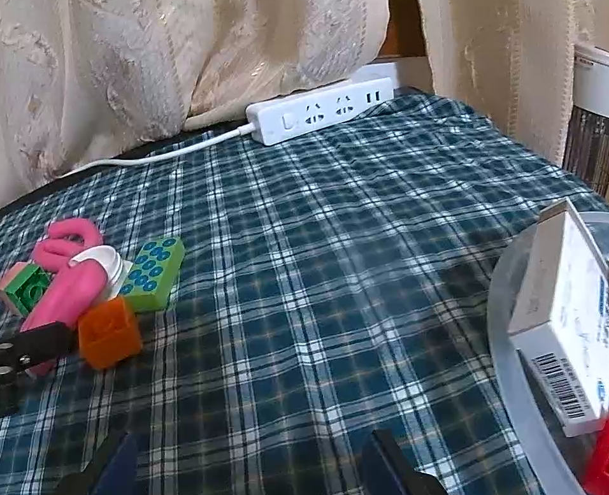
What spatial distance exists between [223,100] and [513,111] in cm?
39.2

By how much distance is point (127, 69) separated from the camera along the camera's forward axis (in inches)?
14.80

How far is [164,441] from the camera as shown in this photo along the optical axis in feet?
0.506

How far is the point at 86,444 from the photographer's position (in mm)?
155

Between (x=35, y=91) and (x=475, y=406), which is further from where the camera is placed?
(x=35, y=91)

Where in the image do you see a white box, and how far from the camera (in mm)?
[562, 318], 122 mm

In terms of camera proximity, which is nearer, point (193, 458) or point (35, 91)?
point (193, 458)

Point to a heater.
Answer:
[597, 114]

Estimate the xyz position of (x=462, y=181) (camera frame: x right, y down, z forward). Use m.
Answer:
(0.130, -0.058, 0.304)

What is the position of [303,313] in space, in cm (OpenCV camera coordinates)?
(0.0, 3.5, 21.0)

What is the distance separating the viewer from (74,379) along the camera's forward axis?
0.624 ft

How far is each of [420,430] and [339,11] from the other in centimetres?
37.9

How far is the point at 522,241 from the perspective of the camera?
18.5cm

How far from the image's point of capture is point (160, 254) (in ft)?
0.829

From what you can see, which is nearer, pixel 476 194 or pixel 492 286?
pixel 492 286

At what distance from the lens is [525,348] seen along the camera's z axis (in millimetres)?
126

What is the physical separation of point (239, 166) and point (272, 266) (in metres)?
0.175

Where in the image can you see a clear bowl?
[523, 394]

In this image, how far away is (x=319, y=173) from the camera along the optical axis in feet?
1.127

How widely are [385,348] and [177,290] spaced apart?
136 millimetres
